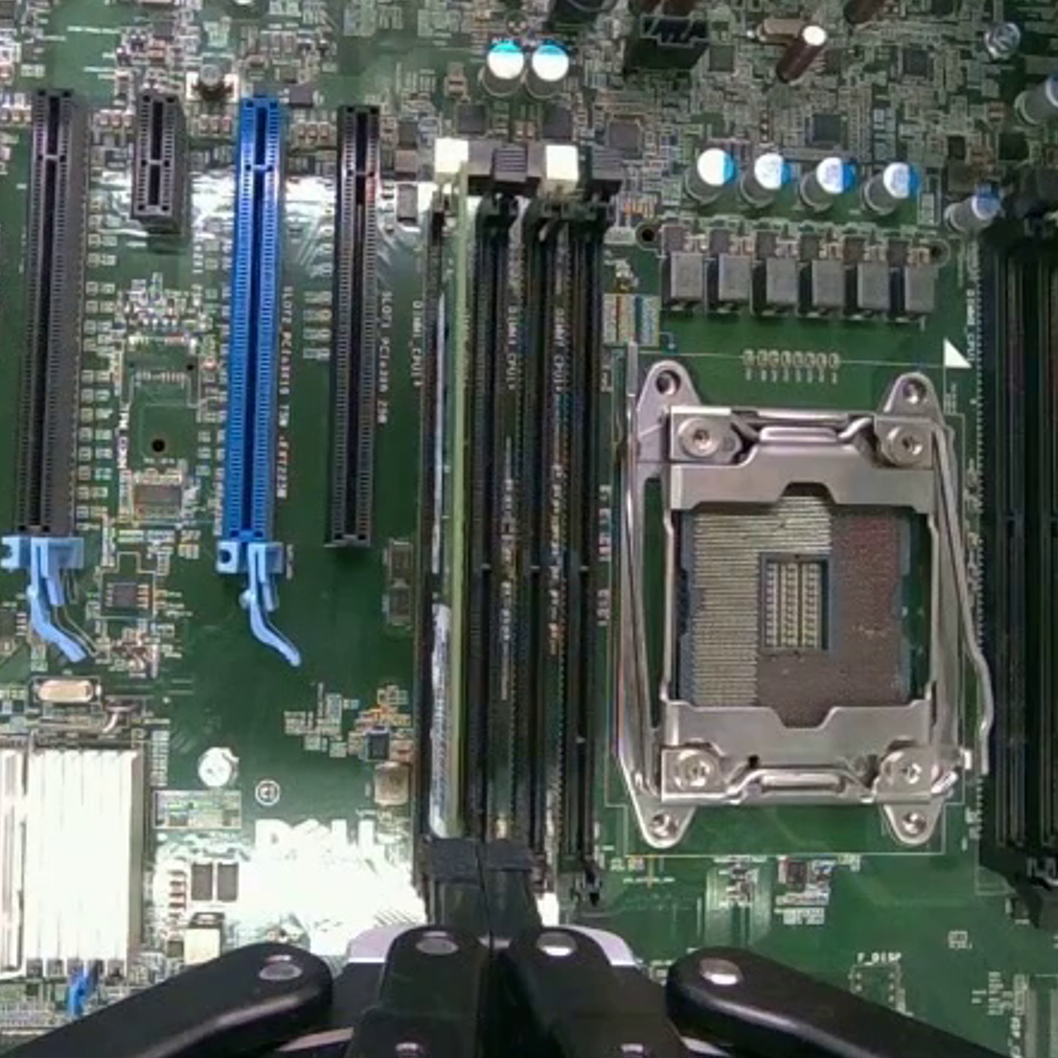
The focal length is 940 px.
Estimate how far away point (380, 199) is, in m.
0.200
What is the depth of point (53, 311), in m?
0.189
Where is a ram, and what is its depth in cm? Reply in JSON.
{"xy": [438, 512], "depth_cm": 19.1}
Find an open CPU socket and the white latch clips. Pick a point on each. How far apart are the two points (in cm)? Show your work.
Open CPU socket: pixel (803, 583), depth ≈ 20.2 cm
White latch clips: pixel (457, 156), depth ≈ 18.3 cm
Offset in the image plane ≈ 11.3 cm
Depth offset = 20.2 - 18.3 = 1.9 cm
Distance = √(offset in the image plane² + depth offset²) = √(11.3² + 1.9²) = 11.5 cm
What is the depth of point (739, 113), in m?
0.208
